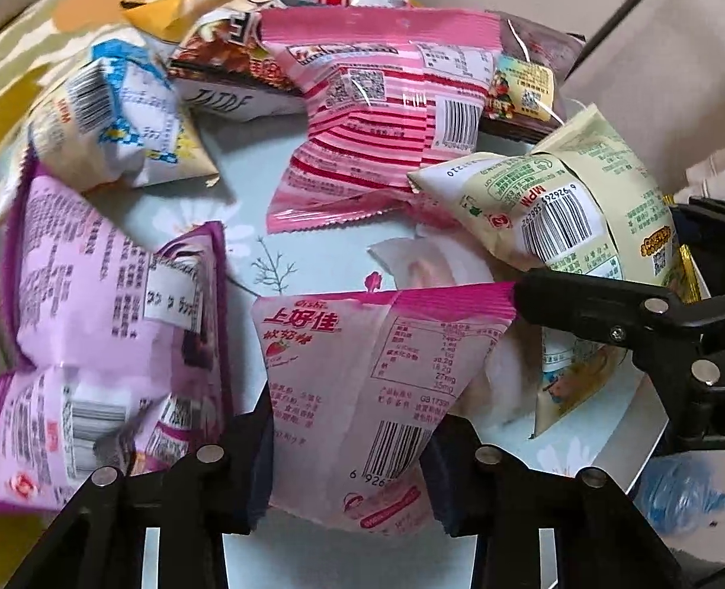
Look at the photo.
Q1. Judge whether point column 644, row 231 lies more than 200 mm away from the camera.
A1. no

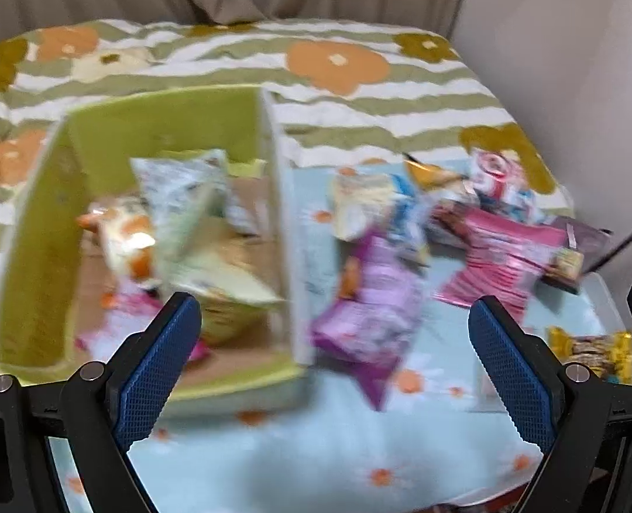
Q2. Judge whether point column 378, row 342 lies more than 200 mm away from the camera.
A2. yes

